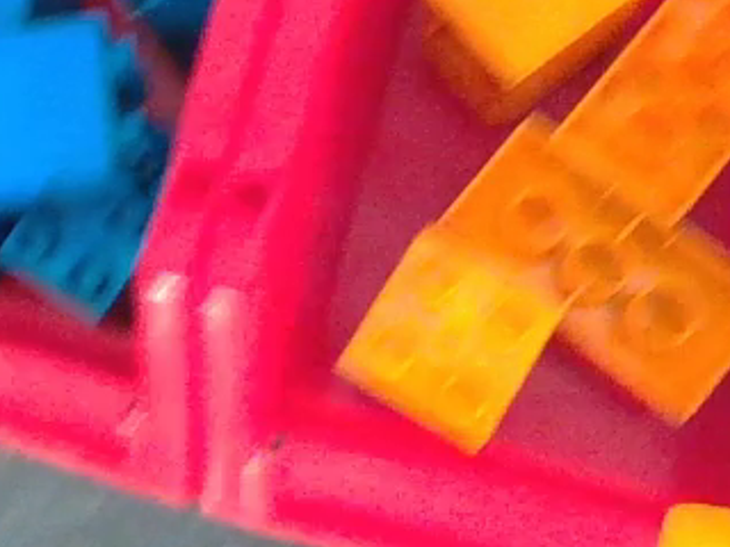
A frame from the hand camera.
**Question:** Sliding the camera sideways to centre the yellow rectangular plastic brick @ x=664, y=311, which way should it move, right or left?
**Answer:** right

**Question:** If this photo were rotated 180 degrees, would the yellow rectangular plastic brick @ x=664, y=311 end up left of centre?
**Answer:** yes

